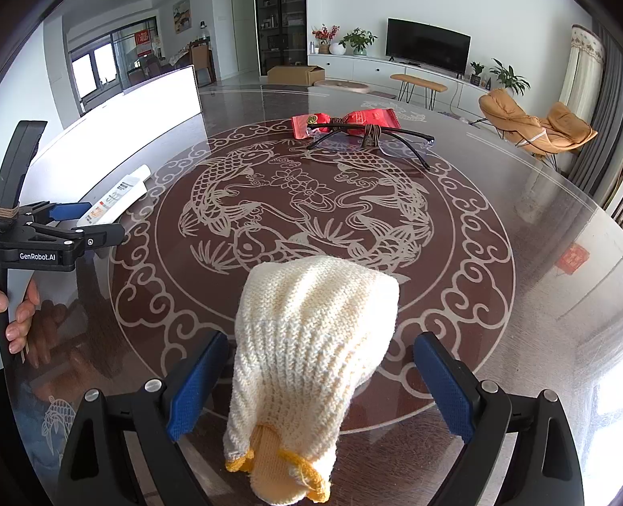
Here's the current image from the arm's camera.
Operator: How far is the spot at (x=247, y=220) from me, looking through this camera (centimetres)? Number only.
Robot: 17.6
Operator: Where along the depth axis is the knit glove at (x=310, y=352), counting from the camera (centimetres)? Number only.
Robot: 8.0
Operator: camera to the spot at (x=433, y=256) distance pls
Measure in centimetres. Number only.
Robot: 15.1
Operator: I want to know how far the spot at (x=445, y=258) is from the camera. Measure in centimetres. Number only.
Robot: 15.0
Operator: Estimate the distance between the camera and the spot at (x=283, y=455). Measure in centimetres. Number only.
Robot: 6.6
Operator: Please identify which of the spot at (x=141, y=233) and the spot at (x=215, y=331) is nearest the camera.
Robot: spot at (x=215, y=331)
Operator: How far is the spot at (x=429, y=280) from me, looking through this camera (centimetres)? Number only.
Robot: 13.9
